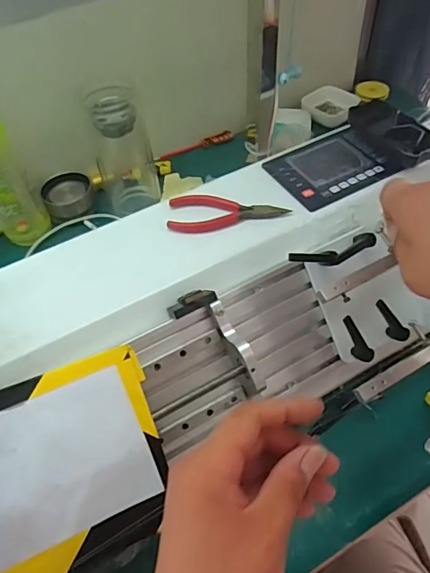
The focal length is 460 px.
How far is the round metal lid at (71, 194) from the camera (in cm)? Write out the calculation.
Edge pixels: (43, 203), (93, 187)
Physical size parallel to the image plane ~ 7.8 cm
Size in the image = sqrt((93 - 43)**2 + (203 - 187)**2) = 52 px
Depth = focal length * physical size / size in the image = 460 * 7.8 / 52 = 69.0 cm
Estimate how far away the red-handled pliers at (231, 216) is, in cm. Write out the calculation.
Edge pixels: (170, 207), (285, 208)
Physical size parallel to the image plane ~ 12.1 cm
Size in the image = sqrt((285 - 170)**2 + (208 - 207)**2) = 115 px
Depth = focal length * physical size / size in the image = 460 * 12.1 / 115 = 48.4 cm
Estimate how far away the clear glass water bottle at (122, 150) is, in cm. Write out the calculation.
Edge pixels: (107, 85), (136, 212)
Physical size parallel to the image plane ~ 18.1 cm
Size in the image = sqrt((136 - 107)**2 + (212 - 85)**2) = 130 px
Depth = focal length * physical size / size in the image = 460 * 18.1 / 130 = 64.0 cm
